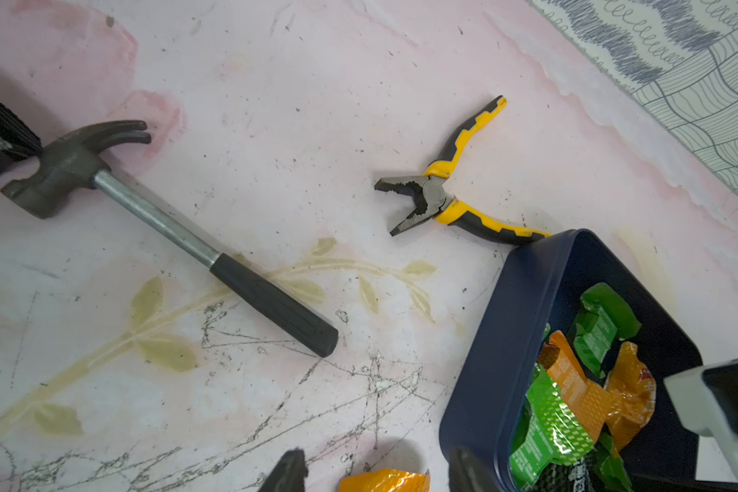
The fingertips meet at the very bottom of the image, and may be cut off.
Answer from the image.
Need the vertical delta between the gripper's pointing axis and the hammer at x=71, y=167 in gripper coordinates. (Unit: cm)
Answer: It's 6.4 cm up.
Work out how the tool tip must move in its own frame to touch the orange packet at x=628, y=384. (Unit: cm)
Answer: Move 22.9 cm to the right, 12.4 cm down and 16.4 cm forward.
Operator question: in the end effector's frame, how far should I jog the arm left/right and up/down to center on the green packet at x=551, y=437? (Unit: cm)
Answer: In the gripper's own frame, pointing the fingers straight at the green packet at x=551, y=437 calls for a shift of 11.2 cm to the right and 9.0 cm down.
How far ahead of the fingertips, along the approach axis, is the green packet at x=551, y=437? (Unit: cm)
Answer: Something like 8.3 cm.
